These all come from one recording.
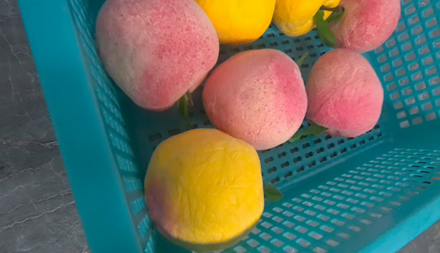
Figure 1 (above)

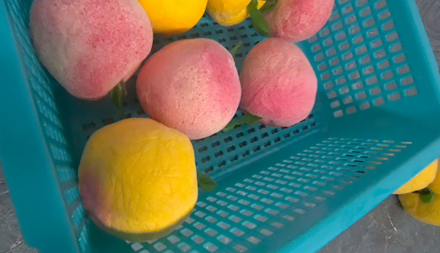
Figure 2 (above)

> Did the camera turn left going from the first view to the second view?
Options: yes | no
no
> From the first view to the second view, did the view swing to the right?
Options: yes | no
yes
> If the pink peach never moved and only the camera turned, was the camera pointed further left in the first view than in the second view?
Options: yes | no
yes
